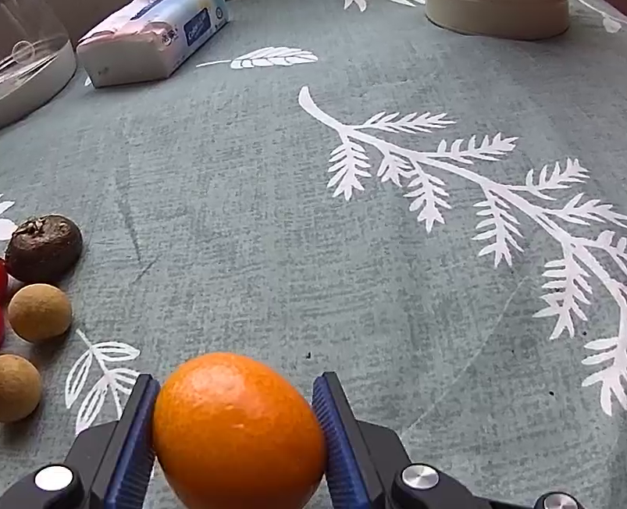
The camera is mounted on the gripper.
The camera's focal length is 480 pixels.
1. Depth-wise, pixel x=299, y=493 or pixel x=103, y=327: which comes first?
[A] pixel x=299, y=493
[B] pixel x=103, y=327
[A] pixel x=299, y=493
2. What is the distance between the camera and pixel x=78, y=230?
[A] 5 centimetres
[B] 11 centimetres
[C] 45 centimetres
[D] 22 centimetres
[D] 22 centimetres
3. Any idea how far pixel x=316, y=269 is from pixel x=78, y=230?
[A] 6 centimetres
[B] 12 centimetres
[B] 12 centimetres
4. Depth check: is pixel x=316, y=269 in front of pixel x=517, y=426 from the camera's point of view?
[A] No
[B] Yes
[A] No
5. Guess how far pixel x=384, y=253 is from the lens.
[A] 10 centimetres
[B] 18 centimetres
[B] 18 centimetres
6. what is distance between pixel x=299, y=493 and pixel x=517, y=426
[A] 5 centimetres
[B] 7 centimetres
[B] 7 centimetres
7. For this image, determine the depth of pixel x=335, y=76.
[A] 14 centimetres
[B] 29 centimetres
[B] 29 centimetres
